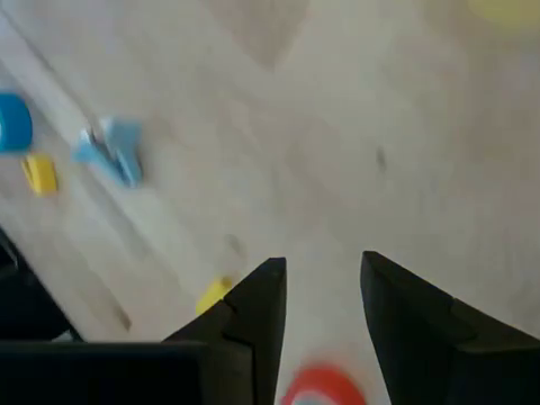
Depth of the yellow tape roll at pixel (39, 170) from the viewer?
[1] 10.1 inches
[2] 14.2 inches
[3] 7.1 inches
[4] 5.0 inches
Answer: [2]
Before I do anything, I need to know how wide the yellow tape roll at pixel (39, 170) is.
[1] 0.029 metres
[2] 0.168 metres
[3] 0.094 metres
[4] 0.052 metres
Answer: [1]
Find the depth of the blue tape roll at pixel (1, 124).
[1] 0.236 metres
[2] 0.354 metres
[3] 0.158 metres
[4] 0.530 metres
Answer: [2]
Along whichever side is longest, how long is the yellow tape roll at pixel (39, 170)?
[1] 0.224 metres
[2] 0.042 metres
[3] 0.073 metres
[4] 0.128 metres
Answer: [2]
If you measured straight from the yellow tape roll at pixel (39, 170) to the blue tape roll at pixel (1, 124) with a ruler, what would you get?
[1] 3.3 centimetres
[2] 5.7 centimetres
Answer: [2]
